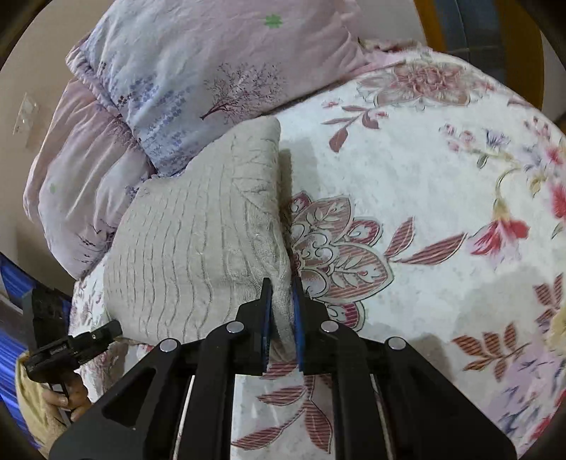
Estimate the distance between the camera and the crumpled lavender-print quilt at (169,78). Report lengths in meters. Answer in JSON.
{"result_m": 0.223}

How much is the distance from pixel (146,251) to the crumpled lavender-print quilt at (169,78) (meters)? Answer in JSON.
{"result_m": 0.244}

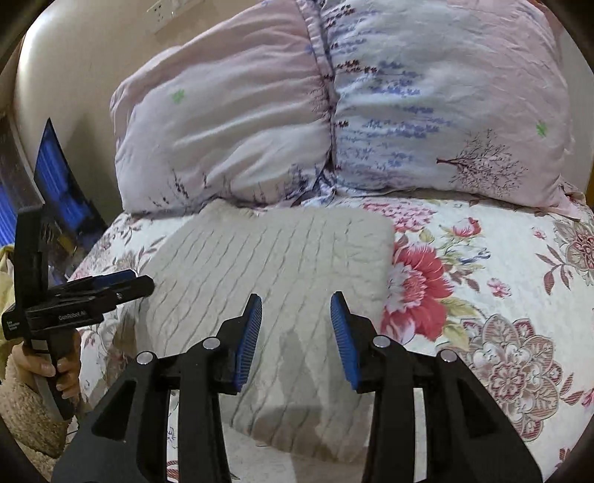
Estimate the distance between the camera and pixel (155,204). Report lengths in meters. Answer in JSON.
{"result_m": 0.404}

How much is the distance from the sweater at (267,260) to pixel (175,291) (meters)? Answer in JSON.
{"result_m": 0.090}

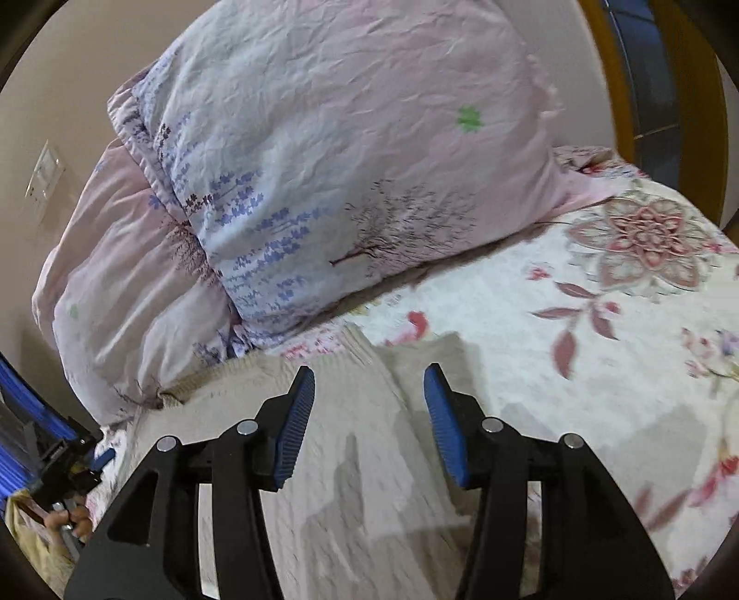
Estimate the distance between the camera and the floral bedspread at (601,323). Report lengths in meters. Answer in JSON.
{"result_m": 0.158}

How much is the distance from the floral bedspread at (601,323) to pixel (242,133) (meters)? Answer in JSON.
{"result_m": 0.323}

